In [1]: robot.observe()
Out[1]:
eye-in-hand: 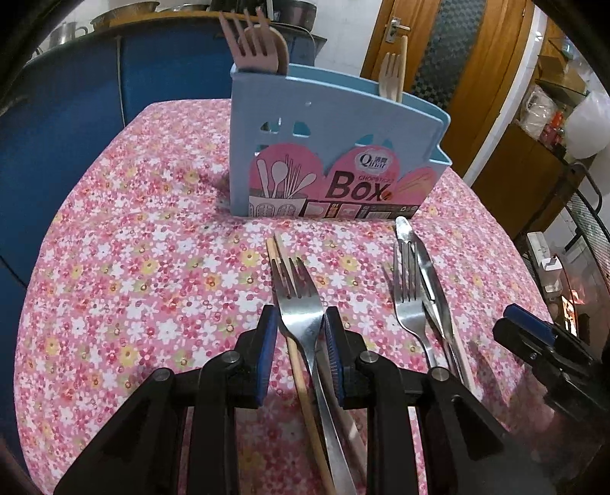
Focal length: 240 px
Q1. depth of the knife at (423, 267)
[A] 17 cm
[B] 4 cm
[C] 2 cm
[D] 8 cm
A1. A

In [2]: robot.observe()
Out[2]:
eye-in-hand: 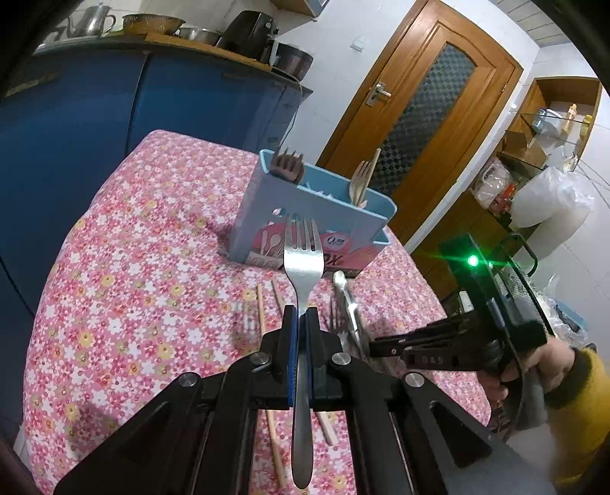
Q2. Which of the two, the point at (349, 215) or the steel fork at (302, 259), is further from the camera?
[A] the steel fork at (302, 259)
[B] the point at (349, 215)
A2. B

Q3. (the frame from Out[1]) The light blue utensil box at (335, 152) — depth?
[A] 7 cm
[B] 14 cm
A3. B

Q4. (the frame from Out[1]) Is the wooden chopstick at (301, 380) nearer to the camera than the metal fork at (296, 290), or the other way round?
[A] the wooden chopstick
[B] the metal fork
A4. A

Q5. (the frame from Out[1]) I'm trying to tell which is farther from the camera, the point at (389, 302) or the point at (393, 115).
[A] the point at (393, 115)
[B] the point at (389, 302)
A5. B

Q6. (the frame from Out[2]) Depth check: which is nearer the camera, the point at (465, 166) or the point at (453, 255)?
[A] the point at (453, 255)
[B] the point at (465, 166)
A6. A

